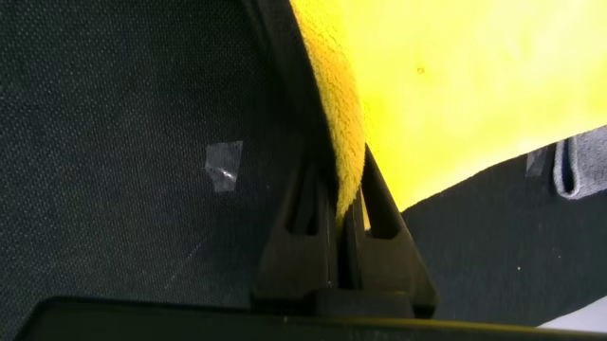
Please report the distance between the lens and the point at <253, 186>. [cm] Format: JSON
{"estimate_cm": 16.2}
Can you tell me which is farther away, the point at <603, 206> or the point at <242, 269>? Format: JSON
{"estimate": "point at <603, 206>"}
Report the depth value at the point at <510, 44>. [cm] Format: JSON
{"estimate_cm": 18.3}
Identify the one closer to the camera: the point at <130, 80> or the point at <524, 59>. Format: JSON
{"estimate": "point at <130, 80>"}
